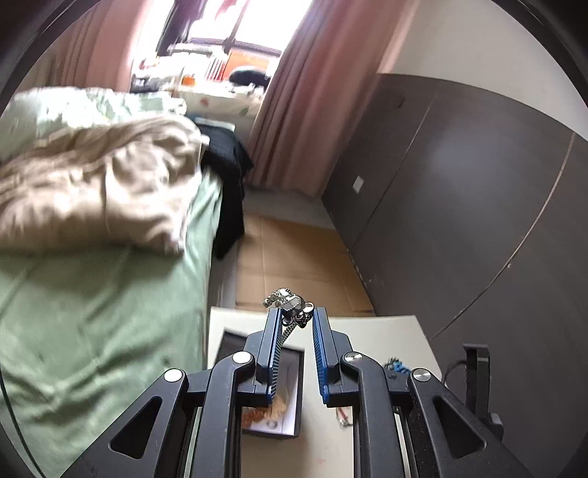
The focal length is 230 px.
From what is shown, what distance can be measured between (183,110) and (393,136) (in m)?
1.238

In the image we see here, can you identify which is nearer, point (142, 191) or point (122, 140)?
point (142, 191)

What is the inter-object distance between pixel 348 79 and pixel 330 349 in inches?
64.13

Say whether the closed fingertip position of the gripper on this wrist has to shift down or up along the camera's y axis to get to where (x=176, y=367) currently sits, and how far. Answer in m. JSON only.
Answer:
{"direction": "down", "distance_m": 0.110}

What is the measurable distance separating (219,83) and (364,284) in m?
1.925

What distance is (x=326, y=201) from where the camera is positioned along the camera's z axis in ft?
5.733

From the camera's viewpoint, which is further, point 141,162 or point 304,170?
point 304,170

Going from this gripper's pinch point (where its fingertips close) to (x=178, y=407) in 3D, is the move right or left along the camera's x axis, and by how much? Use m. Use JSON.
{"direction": "left", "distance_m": 0.035}

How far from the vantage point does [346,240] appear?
1430 millimetres

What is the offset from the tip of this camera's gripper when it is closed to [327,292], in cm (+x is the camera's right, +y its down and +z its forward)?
(15.5, 14.5, 94.4)

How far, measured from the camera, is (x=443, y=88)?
26.94 inches

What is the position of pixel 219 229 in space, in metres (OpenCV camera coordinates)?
(-0.321, -0.109, 0.921)

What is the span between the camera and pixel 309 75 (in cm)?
109.6

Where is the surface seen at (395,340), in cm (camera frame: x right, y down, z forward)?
(19.8, 16.8, 39.6)

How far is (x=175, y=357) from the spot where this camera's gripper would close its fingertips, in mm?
220

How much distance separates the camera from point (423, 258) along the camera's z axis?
833 mm

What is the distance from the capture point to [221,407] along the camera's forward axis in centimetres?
5.1

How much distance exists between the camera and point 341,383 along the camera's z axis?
6.9cm

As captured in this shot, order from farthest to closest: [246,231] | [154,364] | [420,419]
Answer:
1. [246,231]
2. [154,364]
3. [420,419]

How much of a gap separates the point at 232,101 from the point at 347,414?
1.686m

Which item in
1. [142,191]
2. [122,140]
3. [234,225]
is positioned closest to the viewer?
[142,191]

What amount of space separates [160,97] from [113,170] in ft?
2.565

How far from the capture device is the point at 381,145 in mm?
1154

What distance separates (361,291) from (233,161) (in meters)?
0.884

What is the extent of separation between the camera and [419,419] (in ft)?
0.147

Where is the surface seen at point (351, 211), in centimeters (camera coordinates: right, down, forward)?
(35.9, -28.1, 141.3)

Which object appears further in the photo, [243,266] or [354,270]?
[354,270]
